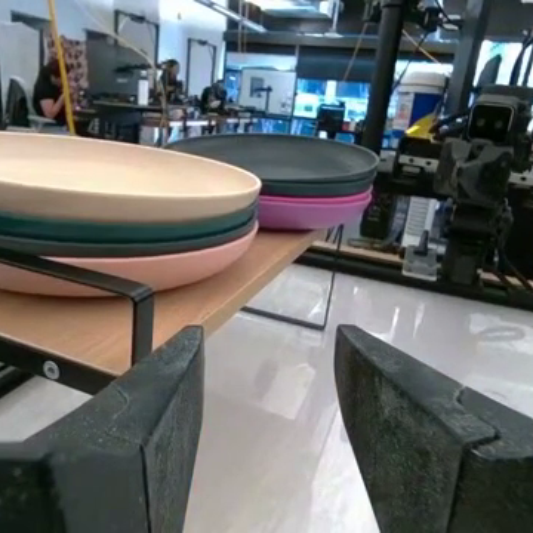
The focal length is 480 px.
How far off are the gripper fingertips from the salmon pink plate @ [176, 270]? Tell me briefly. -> My estimate: 4.7 inches.
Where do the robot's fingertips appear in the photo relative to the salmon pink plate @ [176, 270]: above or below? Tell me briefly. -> In the photo, the robot's fingertips are below the salmon pink plate @ [176, 270].
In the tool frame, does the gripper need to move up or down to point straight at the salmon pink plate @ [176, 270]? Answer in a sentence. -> In the gripper's frame, the vertical direction toward the salmon pink plate @ [176, 270] is down.
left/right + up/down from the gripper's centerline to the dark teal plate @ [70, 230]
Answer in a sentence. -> Shift it 2.9 inches to the left and 0.2 inches up.
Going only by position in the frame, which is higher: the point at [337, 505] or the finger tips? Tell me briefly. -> In the frame, the finger tips appear higher than the point at [337, 505].
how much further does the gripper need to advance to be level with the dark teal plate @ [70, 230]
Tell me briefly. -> 3.4 inches or so.
